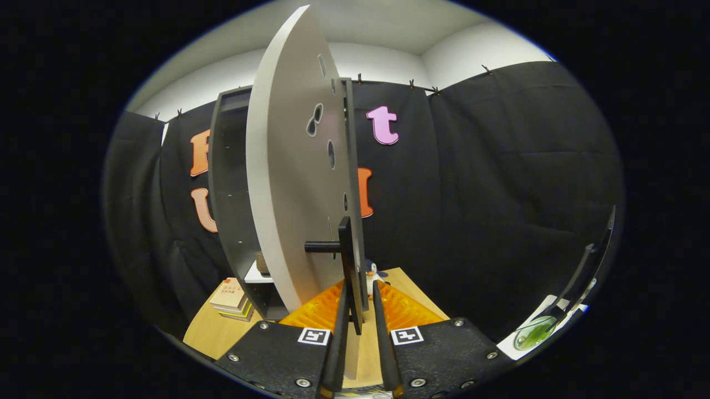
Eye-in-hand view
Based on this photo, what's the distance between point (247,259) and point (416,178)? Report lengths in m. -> 0.924 metres
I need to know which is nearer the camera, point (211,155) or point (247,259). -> point (211,155)
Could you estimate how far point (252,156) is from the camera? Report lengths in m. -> 0.097 metres
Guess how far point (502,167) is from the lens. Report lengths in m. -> 0.657 metres
